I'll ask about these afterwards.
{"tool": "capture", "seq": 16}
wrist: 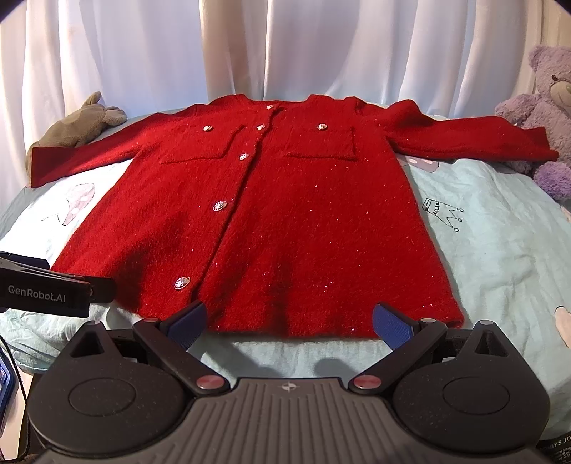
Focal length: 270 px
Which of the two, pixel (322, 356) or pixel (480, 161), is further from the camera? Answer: pixel (480, 161)
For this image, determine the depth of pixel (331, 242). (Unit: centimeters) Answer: 26.8 centimeters
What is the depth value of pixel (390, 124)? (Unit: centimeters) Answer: 44.1 centimeters
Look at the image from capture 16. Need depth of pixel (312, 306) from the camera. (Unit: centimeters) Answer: 22.2 centimeters
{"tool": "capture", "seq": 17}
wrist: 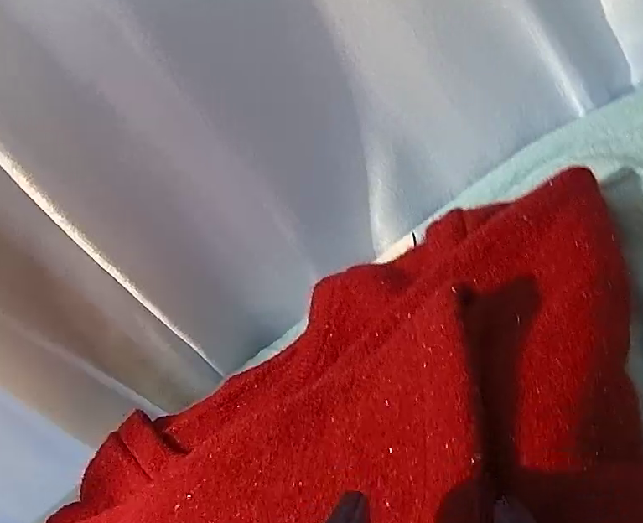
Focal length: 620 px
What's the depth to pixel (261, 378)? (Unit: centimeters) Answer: 36.4 centimeters
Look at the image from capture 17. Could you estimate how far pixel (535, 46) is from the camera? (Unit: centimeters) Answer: 33.4 centimeters
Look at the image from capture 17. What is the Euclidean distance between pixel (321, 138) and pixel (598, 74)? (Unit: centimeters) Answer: 17.2 centimeters
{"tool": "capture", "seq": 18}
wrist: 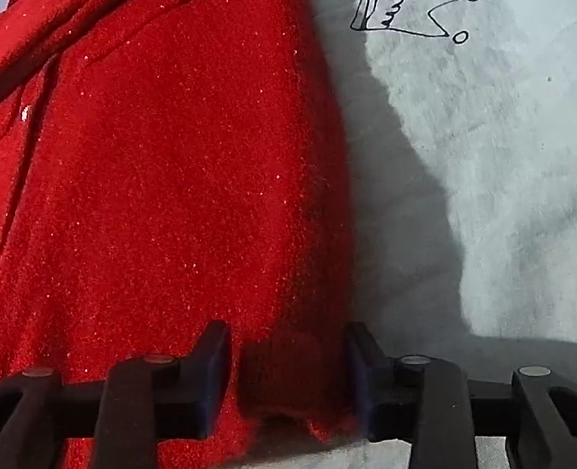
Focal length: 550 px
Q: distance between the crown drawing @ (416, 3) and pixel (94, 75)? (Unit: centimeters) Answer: 21.3 centimeters
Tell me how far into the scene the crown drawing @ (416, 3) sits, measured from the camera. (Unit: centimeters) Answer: 20.8 centimeters
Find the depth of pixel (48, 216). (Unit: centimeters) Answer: 28.1 centimeters
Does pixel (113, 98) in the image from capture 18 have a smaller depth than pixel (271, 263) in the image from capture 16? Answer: no
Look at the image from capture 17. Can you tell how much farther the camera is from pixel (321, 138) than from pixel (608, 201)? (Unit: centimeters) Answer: 11.8 centimeters
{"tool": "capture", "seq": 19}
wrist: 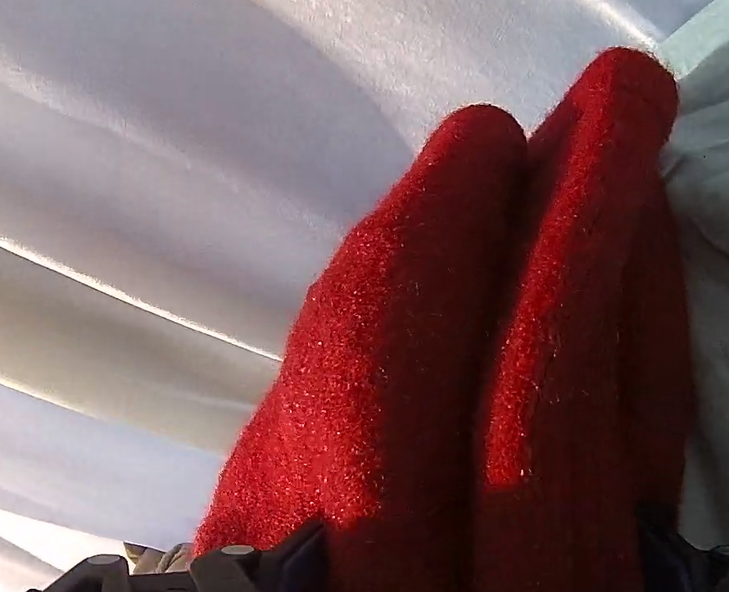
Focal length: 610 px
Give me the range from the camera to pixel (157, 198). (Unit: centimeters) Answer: 33.4 centimeters
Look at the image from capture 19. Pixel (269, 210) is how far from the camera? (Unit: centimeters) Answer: 34.4 centimeters
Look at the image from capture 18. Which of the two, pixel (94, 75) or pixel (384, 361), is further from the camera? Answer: pixel (94, 75)
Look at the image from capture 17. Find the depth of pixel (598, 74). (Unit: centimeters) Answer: 34.1 centimeters
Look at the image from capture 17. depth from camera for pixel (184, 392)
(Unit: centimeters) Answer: 47.3 centimeters
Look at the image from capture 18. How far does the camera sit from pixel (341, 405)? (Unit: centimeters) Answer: 12.8 centimeters
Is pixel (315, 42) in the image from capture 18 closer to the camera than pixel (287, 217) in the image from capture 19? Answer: yes
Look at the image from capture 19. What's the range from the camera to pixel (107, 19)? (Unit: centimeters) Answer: 26.0 centimeters
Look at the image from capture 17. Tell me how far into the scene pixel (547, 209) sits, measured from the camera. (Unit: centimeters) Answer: 24.0 centimeters
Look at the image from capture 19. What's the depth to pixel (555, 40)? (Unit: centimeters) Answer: 25.9 centimeters
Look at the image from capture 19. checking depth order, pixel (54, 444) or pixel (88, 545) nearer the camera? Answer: pixel (54, 444)
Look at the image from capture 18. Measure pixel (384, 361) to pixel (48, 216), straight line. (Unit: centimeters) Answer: 23.4 centimeters
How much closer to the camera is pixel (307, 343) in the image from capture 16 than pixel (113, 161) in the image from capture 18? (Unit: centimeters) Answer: 6.6 centimeters
